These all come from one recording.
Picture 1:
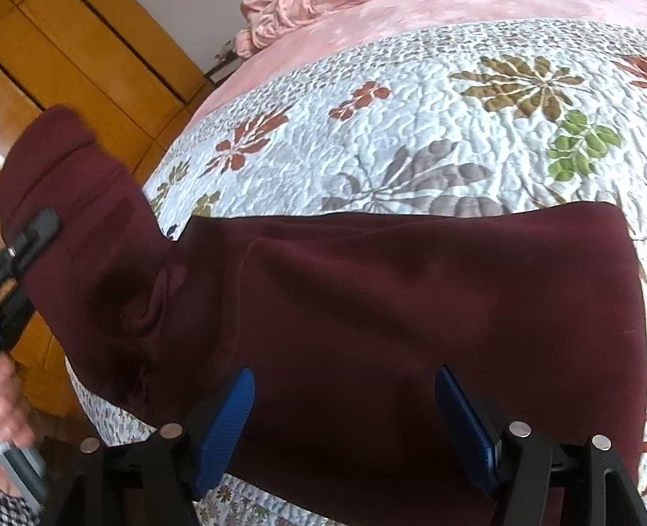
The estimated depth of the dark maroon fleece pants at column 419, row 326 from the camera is 13.9 cm.
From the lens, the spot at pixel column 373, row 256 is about 17.3 cm away.
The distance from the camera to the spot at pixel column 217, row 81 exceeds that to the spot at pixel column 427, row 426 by 151.1 cm.
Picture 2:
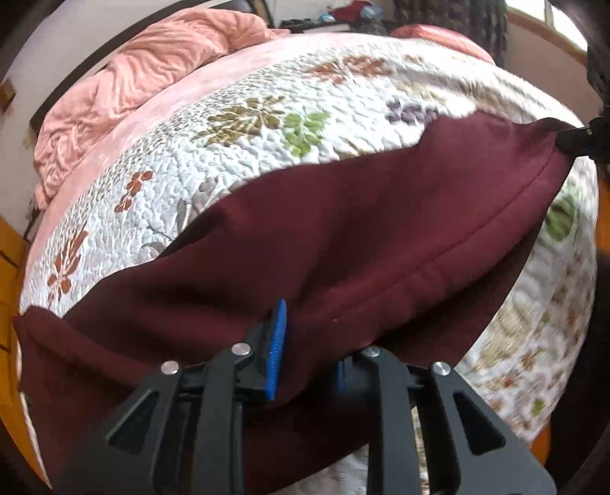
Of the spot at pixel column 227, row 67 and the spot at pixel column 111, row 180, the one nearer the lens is the spot at pixel column 111, row 180.
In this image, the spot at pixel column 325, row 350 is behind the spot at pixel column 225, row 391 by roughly 2.6 cm.
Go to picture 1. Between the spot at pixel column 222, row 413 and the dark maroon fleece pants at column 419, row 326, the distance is 9.7 cm.
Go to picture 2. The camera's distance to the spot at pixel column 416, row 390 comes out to 6.1 cm.
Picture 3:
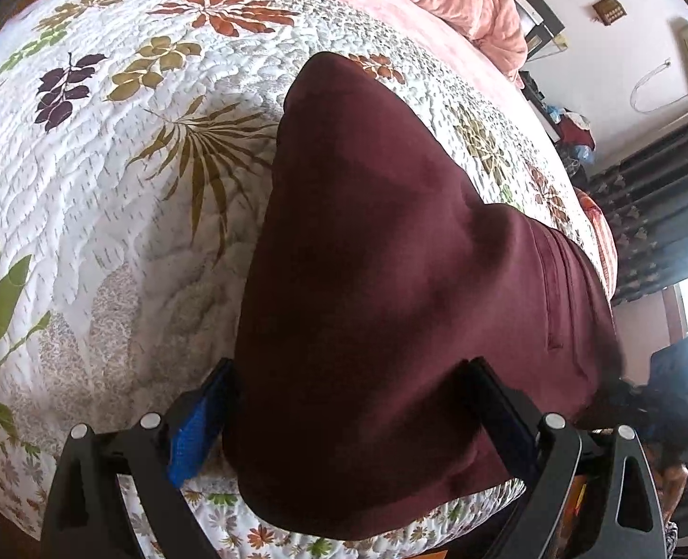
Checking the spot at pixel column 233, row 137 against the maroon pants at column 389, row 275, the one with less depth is the maroon pants at column 389, row 275.
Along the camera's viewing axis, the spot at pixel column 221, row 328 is 12.7 cm out.
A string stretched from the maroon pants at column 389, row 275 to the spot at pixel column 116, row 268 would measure 12.4 cm.
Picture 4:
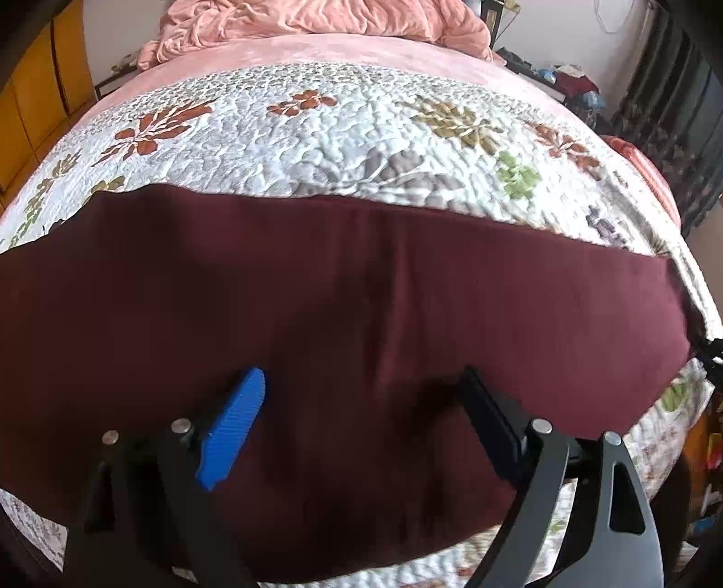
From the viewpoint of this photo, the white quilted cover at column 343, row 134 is 22.7 cm away.
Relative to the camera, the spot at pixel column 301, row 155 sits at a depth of 20.3 cm.
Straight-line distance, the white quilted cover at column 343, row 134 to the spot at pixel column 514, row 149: 21.1 cm.
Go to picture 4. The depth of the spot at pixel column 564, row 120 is 46.9 cm.
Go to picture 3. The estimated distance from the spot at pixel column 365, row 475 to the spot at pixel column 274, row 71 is 26.9 cm.
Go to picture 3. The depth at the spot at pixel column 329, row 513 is 7.5 cm.
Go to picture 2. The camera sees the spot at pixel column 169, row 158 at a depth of 21.6 cm.
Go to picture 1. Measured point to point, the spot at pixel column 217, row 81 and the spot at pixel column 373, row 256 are 198.5 cm apart.
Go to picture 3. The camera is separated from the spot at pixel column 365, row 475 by 8.0 cm.
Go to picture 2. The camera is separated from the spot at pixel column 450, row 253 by 8.5 cm.
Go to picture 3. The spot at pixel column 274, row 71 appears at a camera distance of 19.2 cm.
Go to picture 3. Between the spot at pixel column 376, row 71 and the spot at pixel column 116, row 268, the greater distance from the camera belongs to the spot at pixel column 376, row 71.
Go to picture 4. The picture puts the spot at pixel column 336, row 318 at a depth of 12.9 cm.
